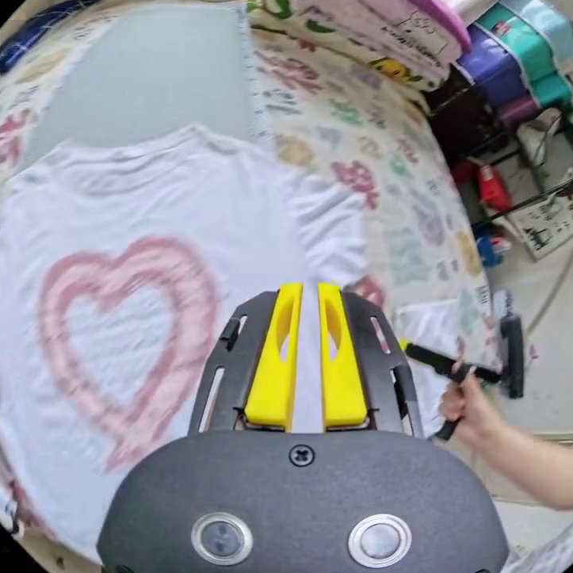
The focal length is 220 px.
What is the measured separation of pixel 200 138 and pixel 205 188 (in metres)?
0.114

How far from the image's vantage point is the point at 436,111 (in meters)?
0.953

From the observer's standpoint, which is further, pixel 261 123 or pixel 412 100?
pixel 412 100

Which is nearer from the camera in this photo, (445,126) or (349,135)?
(349,135)

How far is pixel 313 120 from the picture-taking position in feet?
1.582

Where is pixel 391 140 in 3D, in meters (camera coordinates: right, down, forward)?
(0.367, -0.523, 0.634)

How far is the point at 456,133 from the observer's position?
108.0cm

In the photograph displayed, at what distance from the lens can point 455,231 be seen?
0.723 meters

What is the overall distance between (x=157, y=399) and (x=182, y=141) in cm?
41.6

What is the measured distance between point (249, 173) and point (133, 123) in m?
0.256

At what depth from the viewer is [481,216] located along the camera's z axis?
1280 millimetres

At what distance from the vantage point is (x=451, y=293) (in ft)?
2.041

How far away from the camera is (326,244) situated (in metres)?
0.436

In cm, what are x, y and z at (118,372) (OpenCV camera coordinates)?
(-22.8, 11.5, 24.0)

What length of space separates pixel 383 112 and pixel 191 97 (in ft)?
2.427

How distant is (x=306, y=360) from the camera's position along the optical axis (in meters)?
0.361

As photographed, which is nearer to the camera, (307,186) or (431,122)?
(307,186)

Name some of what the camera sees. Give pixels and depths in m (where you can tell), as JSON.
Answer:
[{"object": "white short sleeve shirt", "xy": [122, 227], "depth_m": 0.273}, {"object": "grey mat", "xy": [146, 75]}, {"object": "quilted bed cover", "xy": [400, 211], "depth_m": 0.566}]
